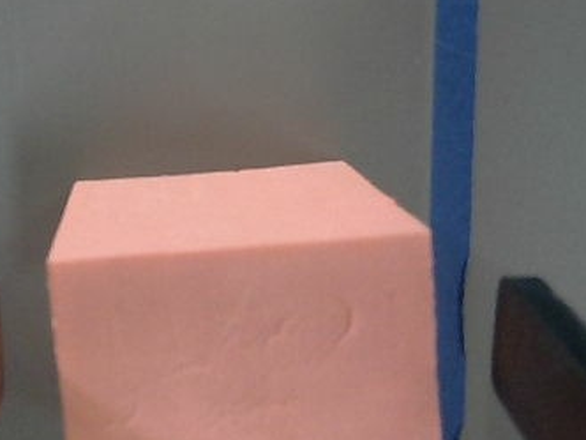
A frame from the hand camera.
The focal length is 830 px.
Prompt: How far is the pinkish-red block at x=244, y=313 from where the fingertips are?
Response: About 1.2 inches.

